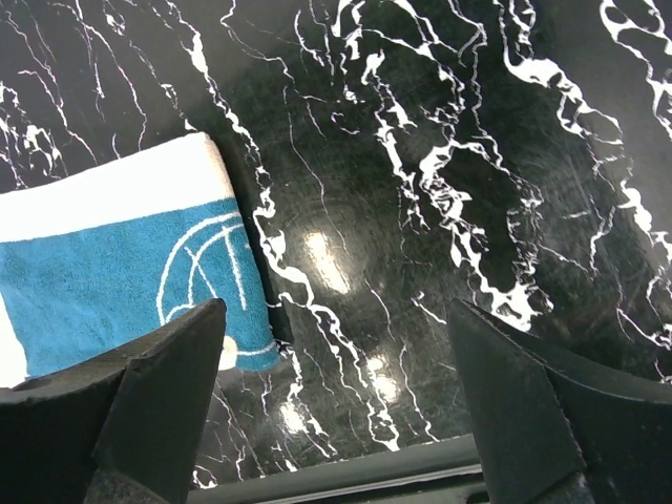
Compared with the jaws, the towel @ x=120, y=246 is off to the left.
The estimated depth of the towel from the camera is 34.9 centimetres.
